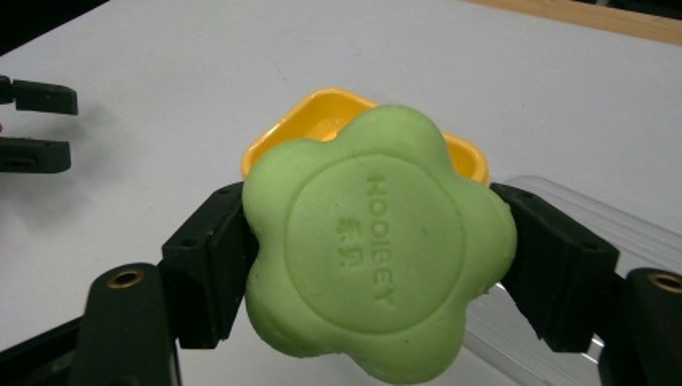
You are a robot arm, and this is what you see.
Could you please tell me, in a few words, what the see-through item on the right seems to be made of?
Clear plastic
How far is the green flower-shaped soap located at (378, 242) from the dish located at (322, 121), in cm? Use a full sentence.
The segment joining the green flower-shaped soap located at (378, 242) and the dish located at (322, 121) has a length of 19.3 cm.
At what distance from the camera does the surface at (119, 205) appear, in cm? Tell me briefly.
The depth of the surface at (119, 205) is 25.3 cm.
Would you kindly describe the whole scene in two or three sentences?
A black gripper is holding a green, flower-shaped item with raised or pressed lettering on it above a pale tabletop. Behind it is a yellow container, and a clear plastic item lies to the right. Part of another dark gripper-like device can be seen at the left edge.
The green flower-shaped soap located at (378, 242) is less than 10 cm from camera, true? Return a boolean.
True
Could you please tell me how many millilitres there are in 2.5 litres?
There are 2,500 millilitres in 2.5 litres.
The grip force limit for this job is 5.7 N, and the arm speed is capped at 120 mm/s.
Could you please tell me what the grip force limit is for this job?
The grip force limit for this job is 5.7 N.
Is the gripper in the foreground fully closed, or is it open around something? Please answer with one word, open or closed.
Open
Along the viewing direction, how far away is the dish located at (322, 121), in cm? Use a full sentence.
From the lens, the dish located at (322, 121) is about 25.0 cm away.
